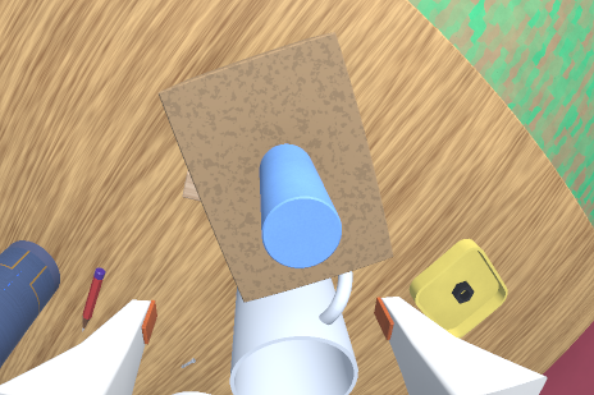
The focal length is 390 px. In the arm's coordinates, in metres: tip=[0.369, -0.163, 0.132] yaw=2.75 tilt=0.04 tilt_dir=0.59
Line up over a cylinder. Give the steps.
Cylinder: pixel (296, 210)
Spot straight below the gripper: (262, 197)
Gap right in the image ≈ 0.010 m
Gap up in the image ≈ 0.026 m, after correcting for the viewing angle (in raw pixels, the point is below the landing spot)
Image right, in the arm's axes = (cos(yaw), sin(yaw)) = (cos(2.75), sin(2.75)) = (-0.924, 0.382)
Image up, in the arm's axes = (-sin(yaw), cos(yaw)) = (-0.382, -0.924)
Move = gap right × image right + gap up × image up = 0.010 × (-0.924, 0.382) + 0.026 × (-0.382, -0.924) = (-0.019, -0.020) m
Target = tip + move = (0.369, -0.163) + (-0.019, -0.020) = (0.350, -0.183) m
Distance to move = √((-0.019)² + (-0.020)²) = 0.028 m
Lined up before moving (within 0.02 m)? 0.028 ≥ 0.02, so no
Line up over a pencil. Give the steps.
Pencil: pixel (92, 295)
Spot straight below the gripper: (262, 197)
Gap right in the image ≈ -0.157 m
Gap up in the image ≈ -0.139 m
Image right, in the arm's axes = (cos(yaw), sin(yaw)) = (cos(2.75), sin(2.75)) = (-0.924, 0.382)
Image up, in the arm's axes = (-sin(yaw), cos(yaw)) = (-0.382, -0.924)
Move = gap right × image right + gap up × image up = -0.157 × (-0.924, 0.382) + (-0.139) × (-0.382, -0.924) = (0.198, 0.068) m
Target = tip + move = (0.369, -0.163) + (0.198, 0.068) = (0.567, -0.095) m
Distance to move = √(0.198² + 0.068²) = 0.209 m
Lined up before moving (within 0.02 m)? 0.209 ≥ 0.02, so no
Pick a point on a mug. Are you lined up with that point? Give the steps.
Mug: pixel (293, 358)
Spot straight below the gripper: (262, 197)
Gap right in the image ≈ 0.032 m
Gap up in the image ≈ -0.171 m
Image right, in the arm's axes = (cos(yaw), sin(yaw)) = (cos(2.75), sin(2.75)) = (-0.924, 0.382)
Image up, in the arm's axes = (-sin(yaw), cos(yaw)) = (-0.382, -0.924)
Move = gap right × image right + gap up × image up = 0.032 × (-0.924, 0.382) + (-0.171) × (-0.382, -0.924) = (0.036, 0.170) m
Target = tip + move = (0.369, -0.163) + (0.036, 0.170) = (0.405, 0.007) m
Distance to move = √(0.036² + 0.170²) = 0.174 m
Lined up (within 0.02 m)? 0.174 ≥ 0.02, so no
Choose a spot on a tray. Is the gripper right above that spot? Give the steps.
Tray: pixel (443, 288)
Spot straight below the gripper: (262, 197)
Gap right in the image ≈ 0.183 m
Gap up in the image ≈ -0.134 m
Image right, in the arm's axes = (cos(yaw), sin(yaw)) = (cos(2.75), sin(2.75)) = (-0.924, 0.382)
Image up, in the arm's axes = (-sin(yaw), cos(yaw)) = (-0.382, -0.924)
Move = gap right × image right + gap up × image up = 0.183 × (-0.924, 0.382) + (-0.134) × (-0.382, -0.924) = (-0.118, 0.194) m
Target = tip + move = (0.369, -0.163) + (-0.118, 0.194) = (0.251, 0.031) m
Distance to move = √((-0.118)² + 0.194²) = 0.227 m
Lined up (within 0.02 m)? 0.227 ≥ 0.02, so no
